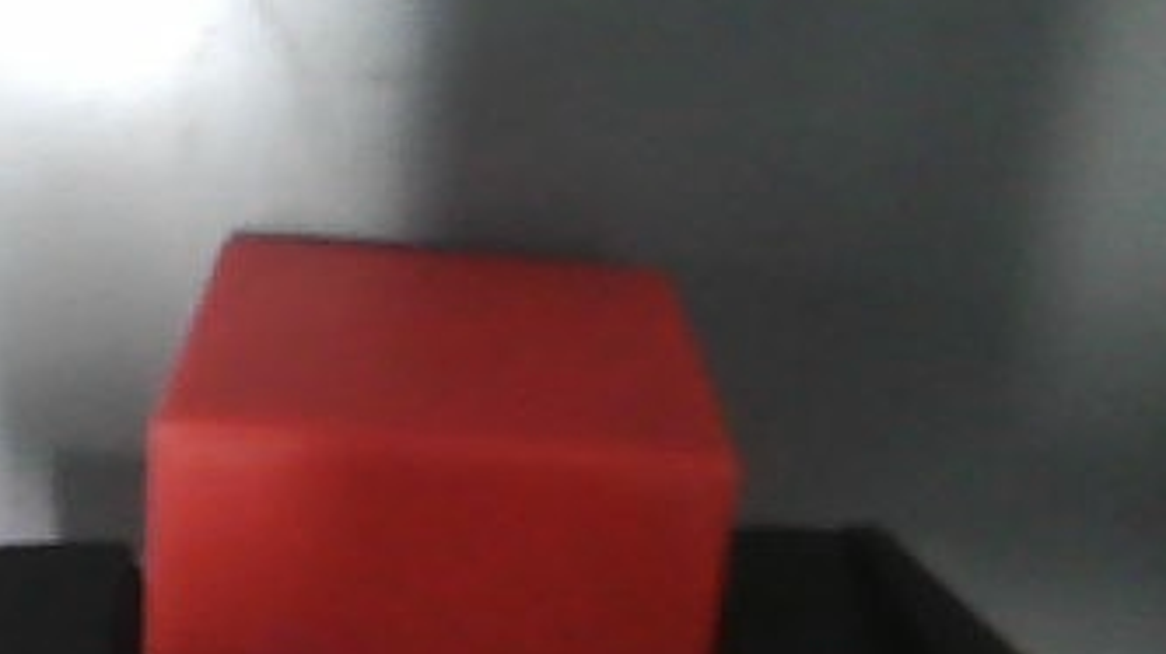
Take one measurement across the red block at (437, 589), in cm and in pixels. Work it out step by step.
Real size ≈ 3.3 cm
Edges: (149, 570), (715, 608)
Apparent size = √((715 - 149)² + (608 - 570)²) = 567 px
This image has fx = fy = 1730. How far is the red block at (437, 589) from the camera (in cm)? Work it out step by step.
Distance = focal length × real size / apparent size = 1730 × 3.3 / 567 = 10.1 cm
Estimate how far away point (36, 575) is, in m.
0.108
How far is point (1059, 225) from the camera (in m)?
0.139
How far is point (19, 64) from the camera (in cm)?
13.6
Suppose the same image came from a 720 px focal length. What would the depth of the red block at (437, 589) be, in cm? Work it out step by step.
Distance = focal length × real size / apparent size = 720 × 3.3 / 567 = 4.2 cm
